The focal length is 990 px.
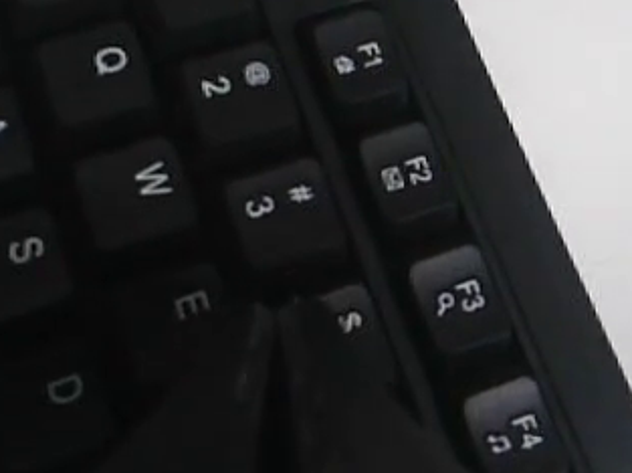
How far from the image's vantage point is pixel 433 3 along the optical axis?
154 millimetres

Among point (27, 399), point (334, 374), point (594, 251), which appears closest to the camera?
point (334, 374)

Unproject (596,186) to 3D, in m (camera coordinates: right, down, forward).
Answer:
(0.048, -0.009, 0.174)

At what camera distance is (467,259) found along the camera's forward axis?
0.14 metres

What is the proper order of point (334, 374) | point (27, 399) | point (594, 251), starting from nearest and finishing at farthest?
point (334, 374)
point (27, 399)
point (594, 251)

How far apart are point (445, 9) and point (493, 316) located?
48mm

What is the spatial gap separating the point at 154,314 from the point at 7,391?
21 mm

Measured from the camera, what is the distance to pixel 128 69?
141mm

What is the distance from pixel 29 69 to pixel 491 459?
83 millimetres

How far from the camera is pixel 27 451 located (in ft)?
0.42

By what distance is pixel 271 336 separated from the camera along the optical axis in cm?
10.6

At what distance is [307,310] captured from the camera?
11.4 cm

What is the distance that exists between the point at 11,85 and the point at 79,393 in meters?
0.04

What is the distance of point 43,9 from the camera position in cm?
14.1

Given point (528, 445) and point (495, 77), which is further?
point (495, 77)

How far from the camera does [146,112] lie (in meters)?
0.14

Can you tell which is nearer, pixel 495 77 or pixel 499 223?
pixel 499 223

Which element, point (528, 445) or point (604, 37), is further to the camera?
point (604, 37)

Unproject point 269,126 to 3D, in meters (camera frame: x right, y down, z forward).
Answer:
(-0.007, -0.016, 0.143)

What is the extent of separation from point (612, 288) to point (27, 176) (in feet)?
0.32

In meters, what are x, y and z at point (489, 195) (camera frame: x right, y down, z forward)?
(0.025, -0.006, 0.148)

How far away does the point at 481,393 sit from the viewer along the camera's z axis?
13.8 cm

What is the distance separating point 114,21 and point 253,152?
2.9 cm
